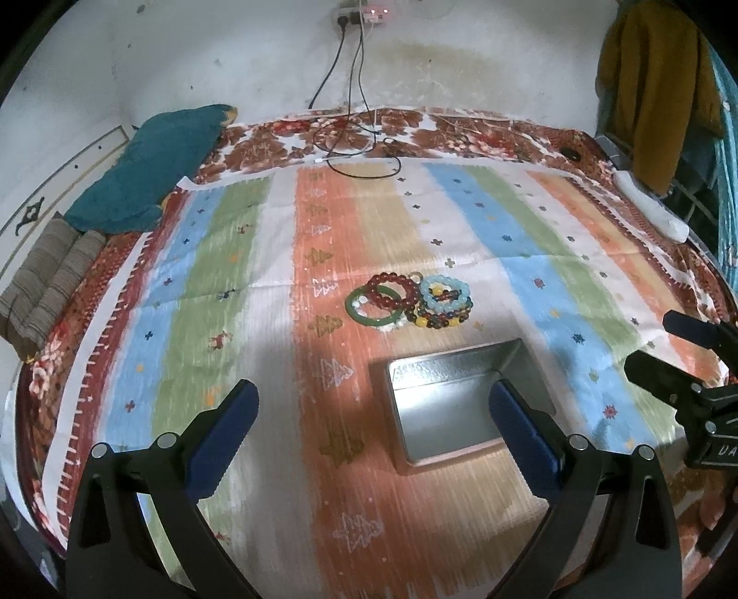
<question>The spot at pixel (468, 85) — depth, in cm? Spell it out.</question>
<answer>eighty centimetres</answer>
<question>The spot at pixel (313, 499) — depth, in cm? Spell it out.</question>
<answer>twenty-one centimetres</answer>
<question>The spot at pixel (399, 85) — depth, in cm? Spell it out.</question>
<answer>eighty centimetres</answer>
